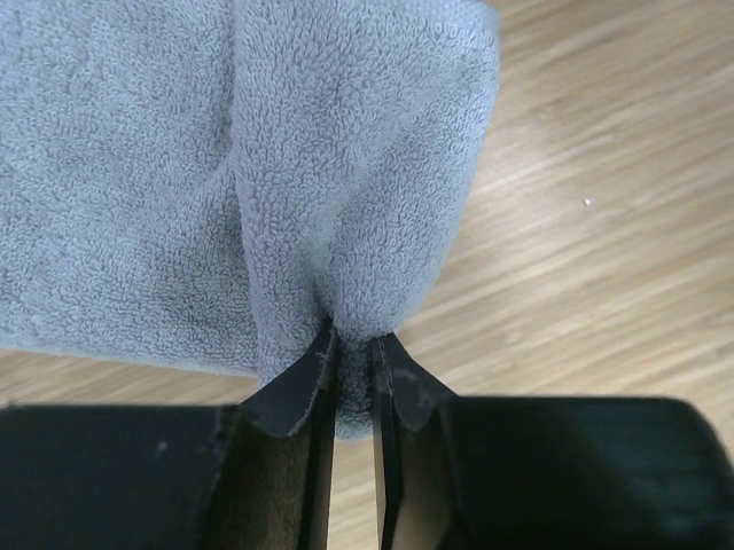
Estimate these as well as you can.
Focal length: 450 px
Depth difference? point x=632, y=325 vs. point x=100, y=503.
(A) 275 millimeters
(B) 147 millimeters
B
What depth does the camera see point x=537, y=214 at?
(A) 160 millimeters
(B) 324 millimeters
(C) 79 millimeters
A
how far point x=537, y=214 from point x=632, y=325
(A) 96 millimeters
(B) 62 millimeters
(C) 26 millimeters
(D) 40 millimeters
B
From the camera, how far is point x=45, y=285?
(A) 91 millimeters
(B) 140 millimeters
B
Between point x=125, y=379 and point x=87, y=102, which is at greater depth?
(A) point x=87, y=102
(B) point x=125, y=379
B
